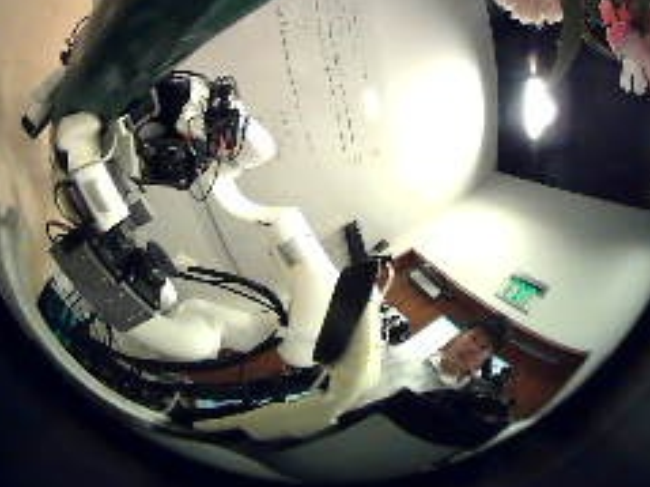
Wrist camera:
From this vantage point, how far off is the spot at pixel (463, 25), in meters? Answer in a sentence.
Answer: Along the camera's viewing axis, the spot at pixel (463, 25) is 0.818 m out.
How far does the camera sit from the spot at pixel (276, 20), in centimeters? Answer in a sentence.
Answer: Measured from the camera, the spot at pixel (276, 20) is 55.5 cm away.
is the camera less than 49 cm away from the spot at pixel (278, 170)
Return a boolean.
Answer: false
